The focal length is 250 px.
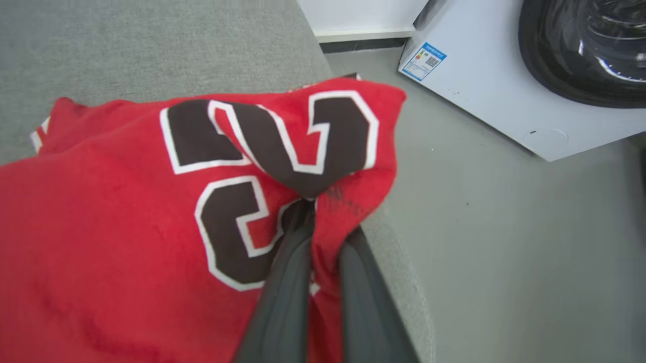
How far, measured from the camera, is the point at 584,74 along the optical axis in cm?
54.1

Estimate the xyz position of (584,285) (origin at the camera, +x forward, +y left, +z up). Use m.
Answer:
(0.683, -0.775, -0.315)

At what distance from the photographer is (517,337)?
0.580m

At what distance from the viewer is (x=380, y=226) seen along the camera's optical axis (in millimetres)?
179

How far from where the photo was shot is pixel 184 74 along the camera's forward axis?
0.177 m

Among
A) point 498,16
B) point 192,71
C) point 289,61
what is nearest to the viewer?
point 192,71

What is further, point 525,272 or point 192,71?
point 525,272

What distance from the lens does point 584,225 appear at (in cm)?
76.2

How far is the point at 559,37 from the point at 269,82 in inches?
26.85

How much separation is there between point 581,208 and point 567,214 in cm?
8.0

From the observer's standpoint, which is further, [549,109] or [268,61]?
[549,109]

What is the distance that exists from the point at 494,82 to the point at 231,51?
0.796 meters

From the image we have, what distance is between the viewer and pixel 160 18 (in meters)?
0.188

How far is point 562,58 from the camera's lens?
0.536 m

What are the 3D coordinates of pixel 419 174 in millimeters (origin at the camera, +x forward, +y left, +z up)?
(651, -258, 13)

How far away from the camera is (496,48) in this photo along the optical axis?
2.055 ft

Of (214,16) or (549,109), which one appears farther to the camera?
(549,109)

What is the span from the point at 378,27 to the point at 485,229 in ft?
2.080

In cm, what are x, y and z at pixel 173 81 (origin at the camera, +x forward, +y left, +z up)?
(17.3, 10.6, 6.9)

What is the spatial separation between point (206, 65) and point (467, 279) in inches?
27.29

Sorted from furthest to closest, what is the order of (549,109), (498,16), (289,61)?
(549,109) → (498,16) → (289,61)

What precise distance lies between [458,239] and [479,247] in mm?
72

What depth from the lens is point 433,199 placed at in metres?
0.639
